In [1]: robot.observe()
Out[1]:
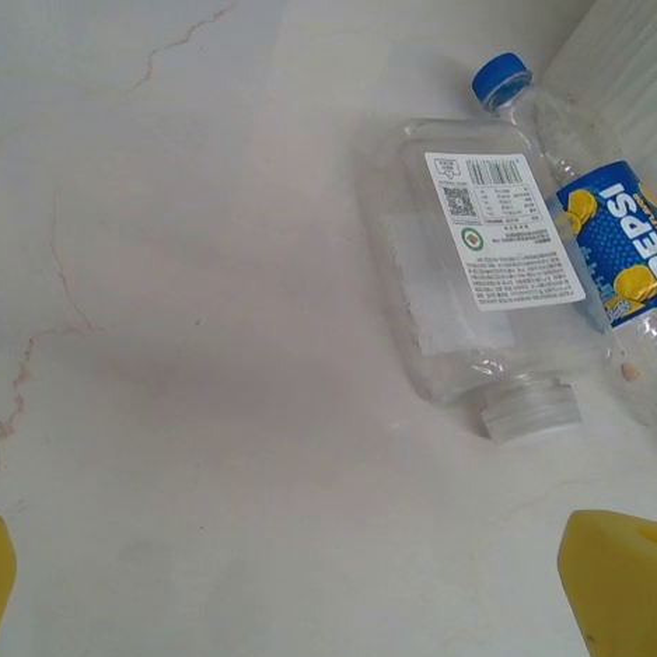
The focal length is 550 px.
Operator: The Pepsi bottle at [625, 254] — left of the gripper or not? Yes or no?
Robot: no
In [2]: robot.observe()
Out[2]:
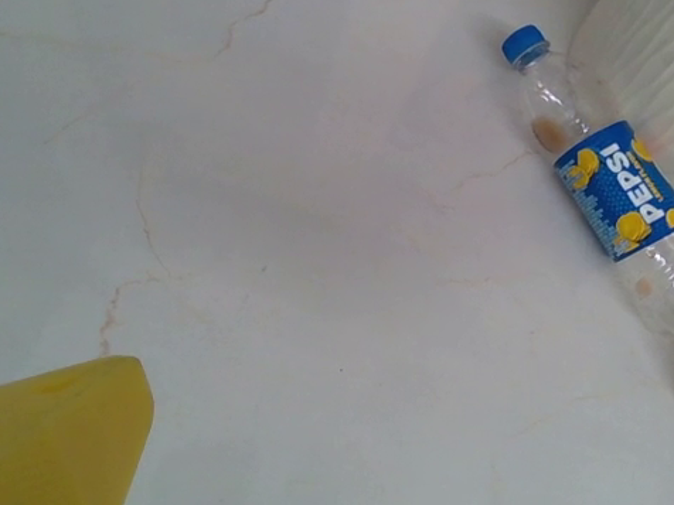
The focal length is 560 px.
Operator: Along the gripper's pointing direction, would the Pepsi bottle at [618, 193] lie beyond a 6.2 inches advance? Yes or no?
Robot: yes
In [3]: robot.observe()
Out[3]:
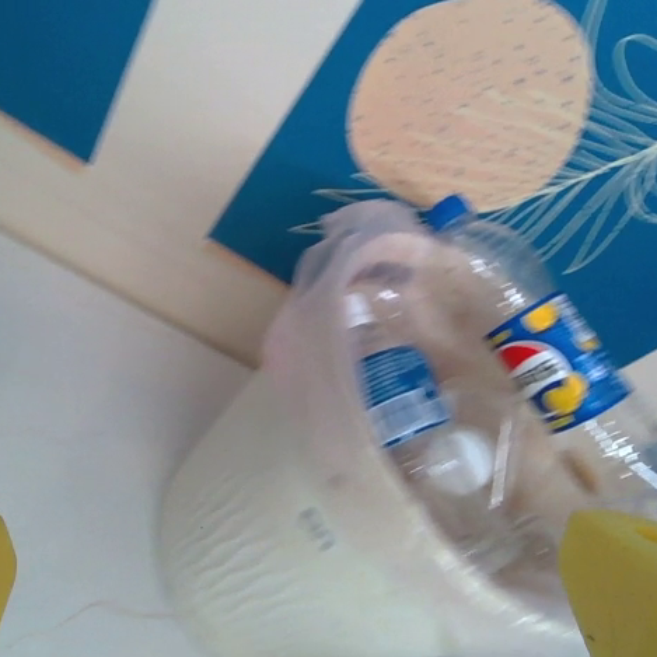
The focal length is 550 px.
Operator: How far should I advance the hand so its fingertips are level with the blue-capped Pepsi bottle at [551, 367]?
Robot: roughly 9.1 inches
